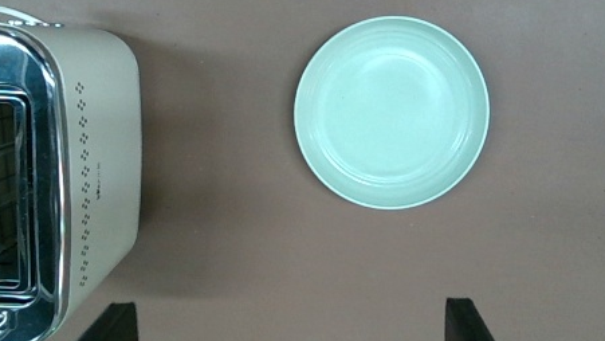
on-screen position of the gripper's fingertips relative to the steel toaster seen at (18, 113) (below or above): Below.
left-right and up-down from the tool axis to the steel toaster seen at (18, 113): 0.208 metres left; 0.046 metres up.
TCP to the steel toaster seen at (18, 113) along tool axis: 0.204 metres.
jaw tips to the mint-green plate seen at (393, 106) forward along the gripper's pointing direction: 0.384 metres.
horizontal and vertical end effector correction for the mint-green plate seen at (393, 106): 0.079 metres right; 0.038 metres up.
